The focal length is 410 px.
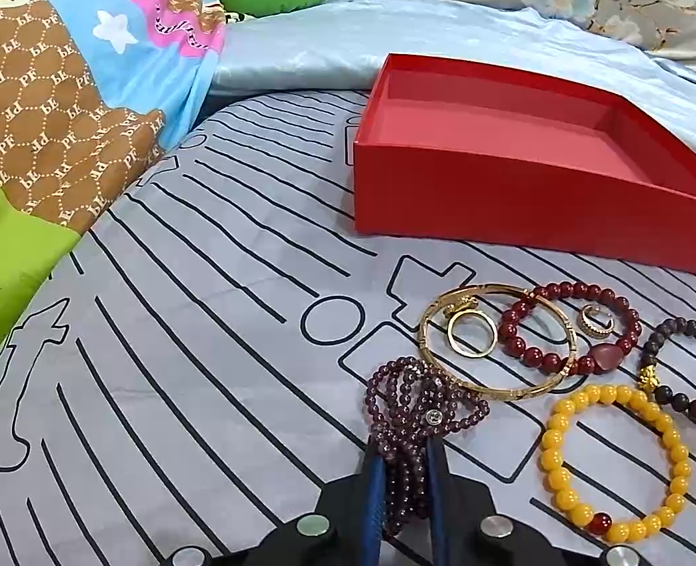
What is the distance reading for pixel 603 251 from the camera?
0.187 meters

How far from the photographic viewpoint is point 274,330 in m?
0.161

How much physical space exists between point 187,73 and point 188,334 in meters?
0.340

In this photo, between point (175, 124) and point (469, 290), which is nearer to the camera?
point (469, 290)

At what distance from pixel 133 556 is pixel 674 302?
0.264 m

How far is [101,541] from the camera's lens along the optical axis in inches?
3.83

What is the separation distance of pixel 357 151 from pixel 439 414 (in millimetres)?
114

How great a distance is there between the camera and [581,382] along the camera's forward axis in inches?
5.38

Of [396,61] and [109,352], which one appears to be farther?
[396,61]

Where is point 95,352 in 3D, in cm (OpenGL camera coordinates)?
(-11.2, -2.6, -15.5)

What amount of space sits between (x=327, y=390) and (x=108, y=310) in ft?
0.383

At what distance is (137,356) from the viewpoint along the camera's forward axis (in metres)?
0.153

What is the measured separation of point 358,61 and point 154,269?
0.291m

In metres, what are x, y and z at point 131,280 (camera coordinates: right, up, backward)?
(-0.110, 0.004, -0.188)

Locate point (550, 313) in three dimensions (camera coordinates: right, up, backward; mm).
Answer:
(88, -12, -163)

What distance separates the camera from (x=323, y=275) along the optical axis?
0.185m

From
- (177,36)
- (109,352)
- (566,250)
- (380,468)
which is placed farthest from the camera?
(177,36)

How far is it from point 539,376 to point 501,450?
3.7 centimetres

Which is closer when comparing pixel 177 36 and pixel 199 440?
pixel 199 440

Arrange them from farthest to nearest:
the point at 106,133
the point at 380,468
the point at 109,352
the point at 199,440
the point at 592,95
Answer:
the point at 592,95 → the point at 106,133 → the point at 109,352 → the point at 199,440 → the point at 380,468

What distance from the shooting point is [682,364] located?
5.42 inches

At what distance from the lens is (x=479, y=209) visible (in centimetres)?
18.5

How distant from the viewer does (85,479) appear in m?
0.113
